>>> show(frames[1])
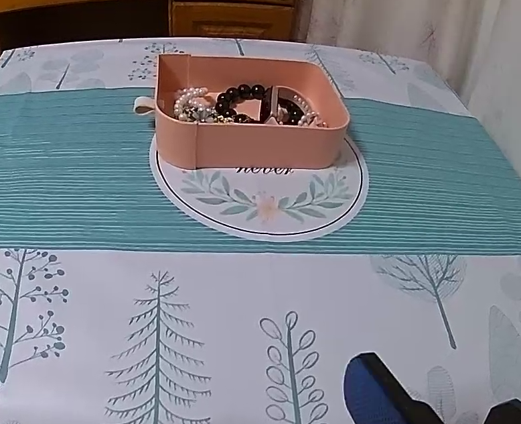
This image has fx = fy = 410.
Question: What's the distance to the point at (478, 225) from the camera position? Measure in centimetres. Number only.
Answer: 37.1

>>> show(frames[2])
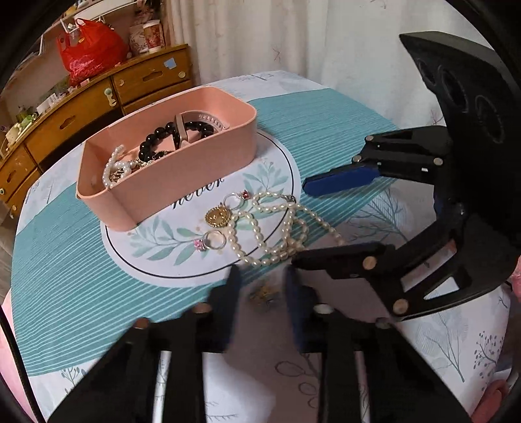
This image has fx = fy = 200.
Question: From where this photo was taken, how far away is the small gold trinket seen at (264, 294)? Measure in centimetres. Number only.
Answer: 12.3

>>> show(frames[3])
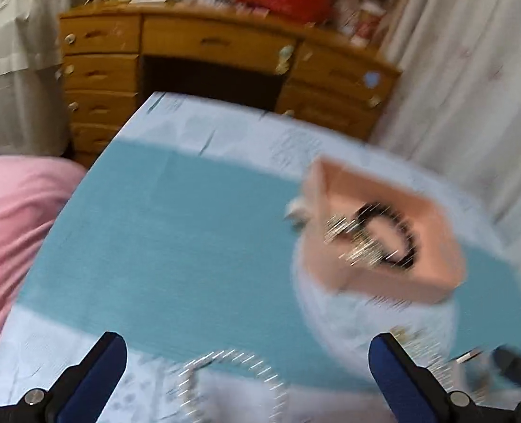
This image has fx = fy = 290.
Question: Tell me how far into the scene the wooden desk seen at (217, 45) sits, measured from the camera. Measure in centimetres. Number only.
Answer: 80.8

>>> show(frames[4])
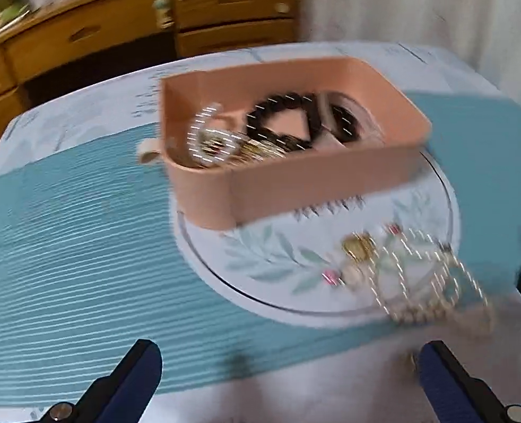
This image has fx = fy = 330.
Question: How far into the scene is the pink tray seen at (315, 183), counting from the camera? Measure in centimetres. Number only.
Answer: 19.3

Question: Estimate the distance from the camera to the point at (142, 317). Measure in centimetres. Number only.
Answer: 16.5

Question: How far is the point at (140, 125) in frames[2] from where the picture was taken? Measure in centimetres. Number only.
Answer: 19.4

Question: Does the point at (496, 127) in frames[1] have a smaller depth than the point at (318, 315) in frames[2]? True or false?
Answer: False.

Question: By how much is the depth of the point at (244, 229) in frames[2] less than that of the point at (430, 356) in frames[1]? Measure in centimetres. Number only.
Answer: 11.8

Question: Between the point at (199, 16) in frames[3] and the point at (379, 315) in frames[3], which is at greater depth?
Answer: point at (199, 16) in frames[3]

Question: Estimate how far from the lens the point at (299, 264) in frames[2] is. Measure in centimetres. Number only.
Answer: 11.9

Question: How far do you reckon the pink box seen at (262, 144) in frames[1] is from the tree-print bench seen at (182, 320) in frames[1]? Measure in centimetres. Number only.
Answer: 16.5

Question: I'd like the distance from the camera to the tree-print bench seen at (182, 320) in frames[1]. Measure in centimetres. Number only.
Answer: 25.8

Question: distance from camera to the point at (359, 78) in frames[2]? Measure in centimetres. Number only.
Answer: 26.6

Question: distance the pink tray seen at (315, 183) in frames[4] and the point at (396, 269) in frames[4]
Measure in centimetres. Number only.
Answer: 7.0

